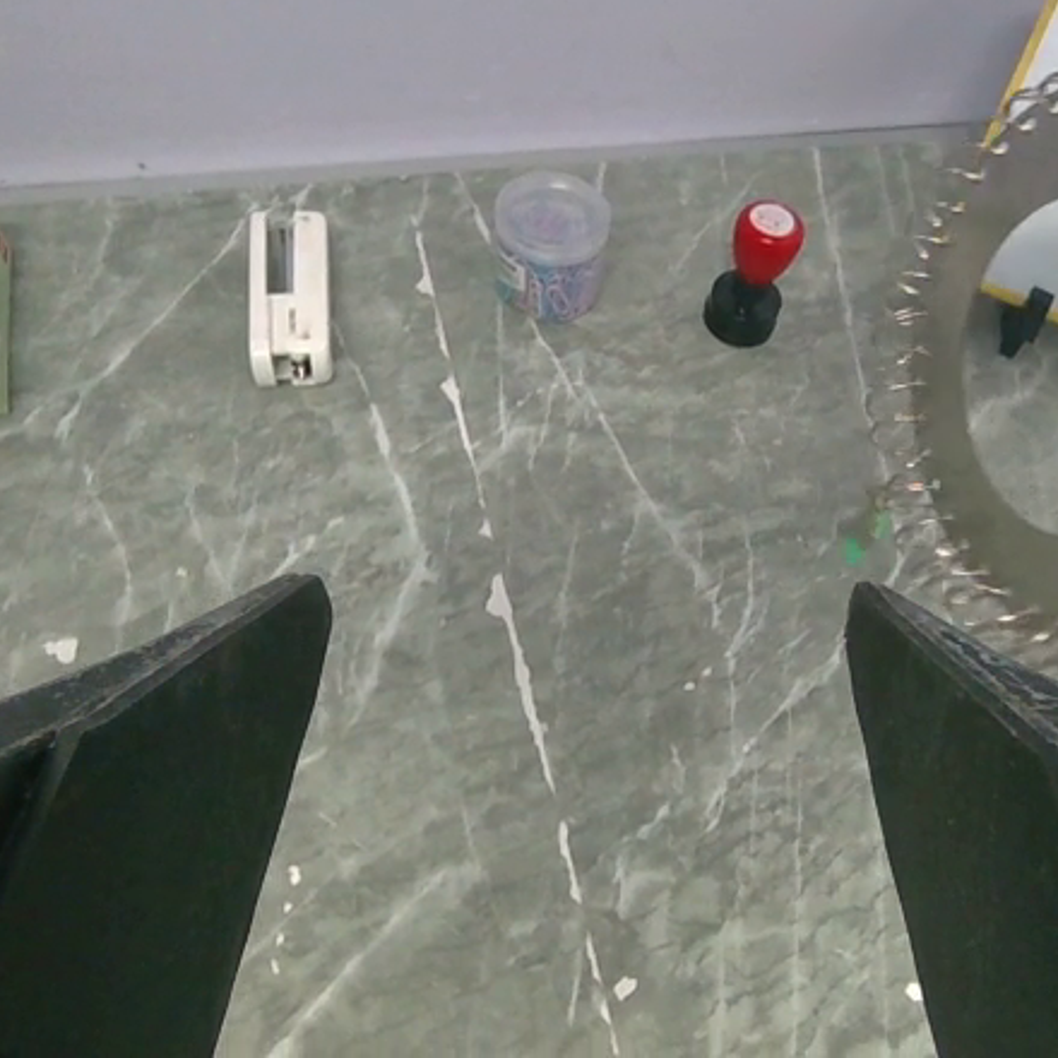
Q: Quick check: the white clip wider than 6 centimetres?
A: nope
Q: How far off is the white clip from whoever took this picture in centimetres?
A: 47.4 centimetres
